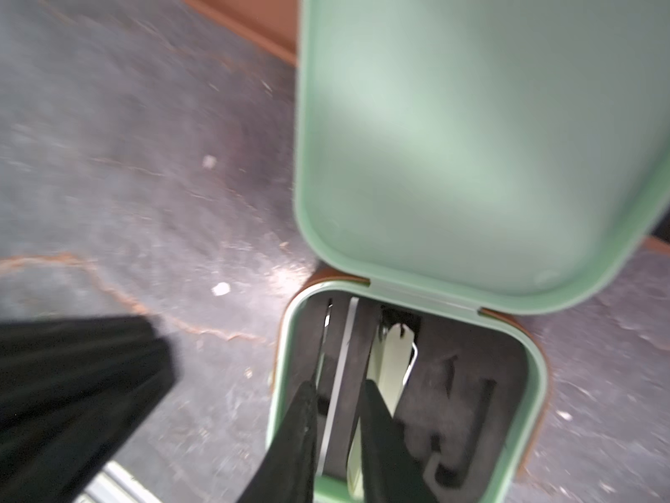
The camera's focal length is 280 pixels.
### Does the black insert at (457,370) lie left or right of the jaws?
Right

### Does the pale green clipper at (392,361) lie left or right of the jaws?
Right

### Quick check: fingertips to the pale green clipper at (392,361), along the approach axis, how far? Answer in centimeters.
2.8 centimeters

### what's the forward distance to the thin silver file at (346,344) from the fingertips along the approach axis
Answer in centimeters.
3.9 centimeters

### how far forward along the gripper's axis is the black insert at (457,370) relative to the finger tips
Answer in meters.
0.029 meters

